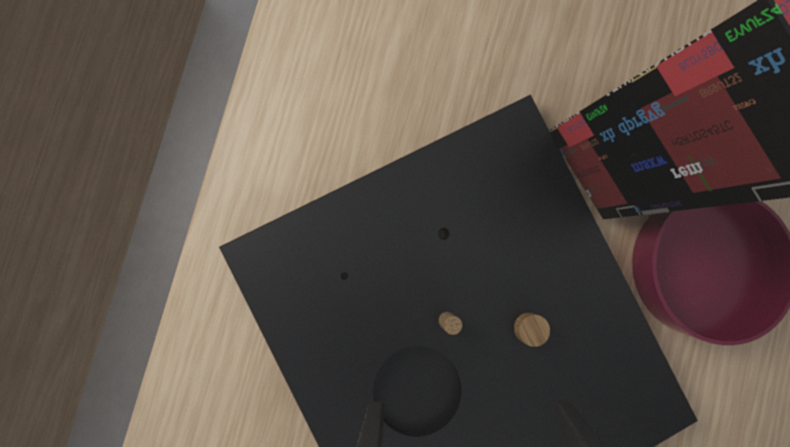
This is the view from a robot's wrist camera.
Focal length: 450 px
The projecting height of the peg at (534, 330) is 0.3 inches.
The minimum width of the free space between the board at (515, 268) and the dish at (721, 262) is 0.4 inches.
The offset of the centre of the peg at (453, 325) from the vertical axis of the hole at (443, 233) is 1.9 inches.
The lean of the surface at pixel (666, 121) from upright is 0°.
